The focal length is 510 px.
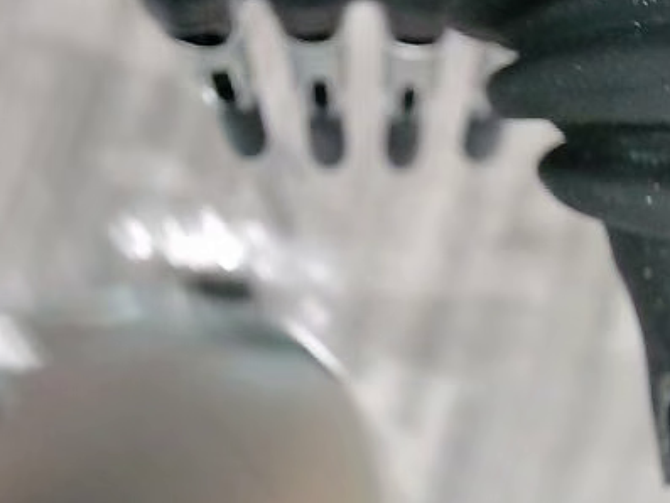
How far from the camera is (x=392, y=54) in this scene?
138 mm

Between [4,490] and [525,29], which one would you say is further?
[4,490]

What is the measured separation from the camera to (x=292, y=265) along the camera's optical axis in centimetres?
56.4

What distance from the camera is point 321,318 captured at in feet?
1.842

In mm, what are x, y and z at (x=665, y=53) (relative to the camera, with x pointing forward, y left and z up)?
(54, -35, 21)

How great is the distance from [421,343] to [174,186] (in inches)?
12.63

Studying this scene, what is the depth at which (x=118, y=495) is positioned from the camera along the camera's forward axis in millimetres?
157

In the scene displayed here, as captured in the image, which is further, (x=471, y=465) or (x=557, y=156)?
(x=471, y=465)

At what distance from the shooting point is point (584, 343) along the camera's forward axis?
572 millimetres

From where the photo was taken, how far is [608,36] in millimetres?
58

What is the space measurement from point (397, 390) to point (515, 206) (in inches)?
9.63

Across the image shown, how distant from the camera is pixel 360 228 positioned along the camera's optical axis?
1.871ft

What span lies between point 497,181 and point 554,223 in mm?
80

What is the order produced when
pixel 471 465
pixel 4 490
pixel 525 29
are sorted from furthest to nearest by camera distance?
pixel 471 465, pixel 4 490, pixel 525 29

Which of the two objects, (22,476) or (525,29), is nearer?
(525,29)

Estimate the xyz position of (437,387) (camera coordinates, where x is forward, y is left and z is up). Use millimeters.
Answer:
(563, -114, -150)

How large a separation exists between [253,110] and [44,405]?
0.127 metres

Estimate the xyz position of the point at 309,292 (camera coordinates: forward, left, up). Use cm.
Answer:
(56.3, 2.7, -4.5)

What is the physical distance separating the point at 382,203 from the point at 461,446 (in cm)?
28.2

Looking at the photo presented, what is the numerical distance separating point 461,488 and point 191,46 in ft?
1.833

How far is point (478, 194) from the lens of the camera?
0.579 m

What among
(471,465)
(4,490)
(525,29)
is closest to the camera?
(525,29)

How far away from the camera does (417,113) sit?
163mm
